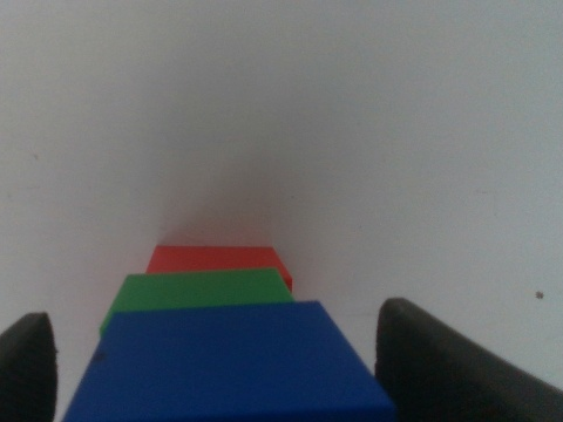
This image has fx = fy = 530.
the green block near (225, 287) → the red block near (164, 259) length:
4.2 centimetres
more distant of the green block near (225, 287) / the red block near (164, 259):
the red block
